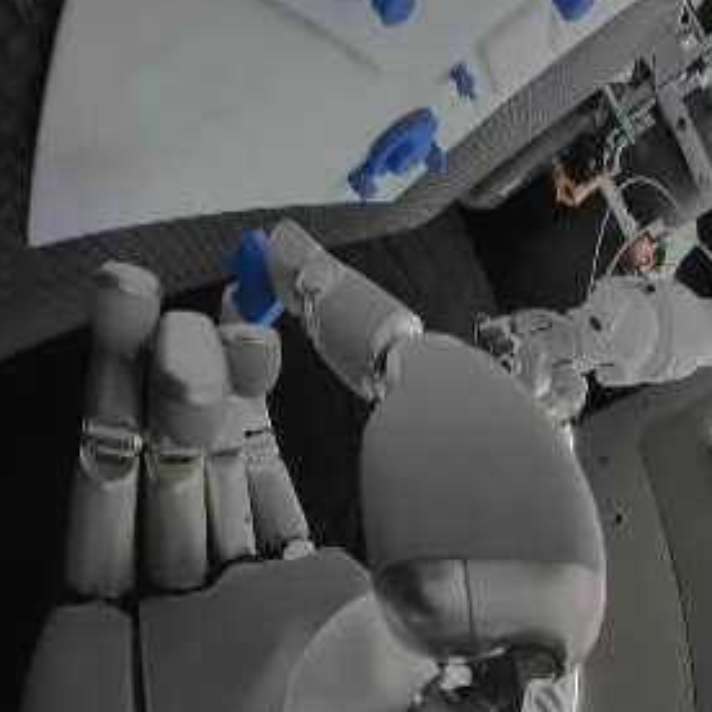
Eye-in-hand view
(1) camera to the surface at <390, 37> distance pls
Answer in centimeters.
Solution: 12.2 centimeters.
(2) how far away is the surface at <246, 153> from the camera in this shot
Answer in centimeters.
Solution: 16.0 centimeters.
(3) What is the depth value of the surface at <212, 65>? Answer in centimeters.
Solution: 9.8 centimeters.
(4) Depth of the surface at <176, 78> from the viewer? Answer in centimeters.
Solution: 9.3 centimeters.
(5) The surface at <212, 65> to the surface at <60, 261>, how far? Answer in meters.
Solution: 0.109 meters.
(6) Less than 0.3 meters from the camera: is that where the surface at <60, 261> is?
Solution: Yes.
